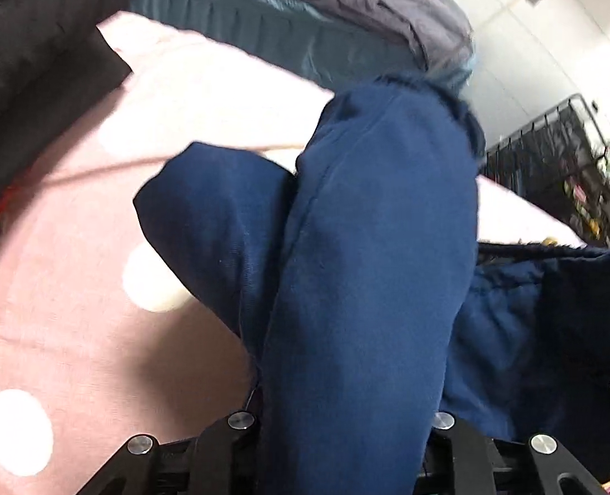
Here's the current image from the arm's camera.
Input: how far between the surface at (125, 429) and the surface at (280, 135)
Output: approx. 35.9 cm
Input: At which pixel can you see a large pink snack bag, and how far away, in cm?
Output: not in view
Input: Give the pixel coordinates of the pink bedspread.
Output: (65, 283)
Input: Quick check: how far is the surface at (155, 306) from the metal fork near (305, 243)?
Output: not in frame
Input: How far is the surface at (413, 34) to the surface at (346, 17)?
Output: approx. 18.6 cm
